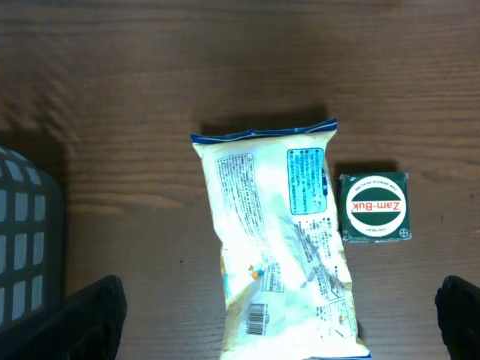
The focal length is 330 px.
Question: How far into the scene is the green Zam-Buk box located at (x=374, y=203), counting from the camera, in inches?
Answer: 11.7 in.

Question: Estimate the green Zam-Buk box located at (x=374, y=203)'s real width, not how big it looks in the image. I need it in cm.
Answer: 6.2 cm.

